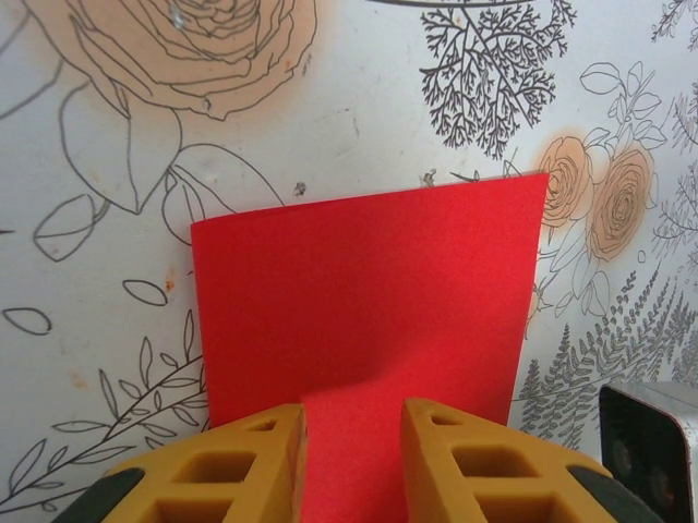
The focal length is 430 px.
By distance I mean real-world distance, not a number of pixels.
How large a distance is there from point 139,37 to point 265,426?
6.7 centimetres

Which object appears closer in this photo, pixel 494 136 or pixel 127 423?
pixel 127 423

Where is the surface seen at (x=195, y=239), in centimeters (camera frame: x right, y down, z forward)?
(-2.4, -0.4, 7.0)

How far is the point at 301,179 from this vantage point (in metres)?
0.08

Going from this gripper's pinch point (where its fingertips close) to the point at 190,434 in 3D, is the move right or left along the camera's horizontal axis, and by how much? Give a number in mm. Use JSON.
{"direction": "left", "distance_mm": 31}

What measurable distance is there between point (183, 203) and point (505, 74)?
0.254ft

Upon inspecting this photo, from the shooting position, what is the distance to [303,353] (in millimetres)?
88

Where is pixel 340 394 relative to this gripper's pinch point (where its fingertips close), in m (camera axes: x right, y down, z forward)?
(-0.003, -0.005, 0.004)

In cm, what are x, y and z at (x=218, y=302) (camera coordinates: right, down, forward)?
(-2.2, 0.7, 7.5)

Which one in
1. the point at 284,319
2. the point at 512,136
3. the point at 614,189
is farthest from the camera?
the point at 614,189

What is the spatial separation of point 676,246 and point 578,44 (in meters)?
0.13

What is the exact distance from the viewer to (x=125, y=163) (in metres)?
0.06

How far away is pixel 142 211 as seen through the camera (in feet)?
0.21

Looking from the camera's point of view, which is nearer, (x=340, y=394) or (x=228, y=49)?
(x=228, y=49)

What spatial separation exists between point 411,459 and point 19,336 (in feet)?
0.23

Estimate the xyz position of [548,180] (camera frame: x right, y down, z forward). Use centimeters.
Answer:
(5.6, -2.3, 11.8)

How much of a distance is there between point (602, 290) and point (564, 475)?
0.391 ft

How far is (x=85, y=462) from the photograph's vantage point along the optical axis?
71 mm

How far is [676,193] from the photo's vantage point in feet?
0.56

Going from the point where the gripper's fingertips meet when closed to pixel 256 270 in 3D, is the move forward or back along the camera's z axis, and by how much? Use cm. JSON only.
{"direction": "back", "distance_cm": 1.7}

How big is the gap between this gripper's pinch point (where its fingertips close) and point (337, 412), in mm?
6

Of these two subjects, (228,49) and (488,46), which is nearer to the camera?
(228,49)

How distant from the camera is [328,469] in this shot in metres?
0.10

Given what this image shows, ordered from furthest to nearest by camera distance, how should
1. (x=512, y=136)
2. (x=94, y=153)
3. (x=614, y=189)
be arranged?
1. (x=614, y=189)
2. (x=512, y=136)
3. (x=94, y=153)

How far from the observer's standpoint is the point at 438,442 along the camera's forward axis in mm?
71

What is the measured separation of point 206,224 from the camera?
0.07m

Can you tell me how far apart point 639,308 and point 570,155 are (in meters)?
0.10
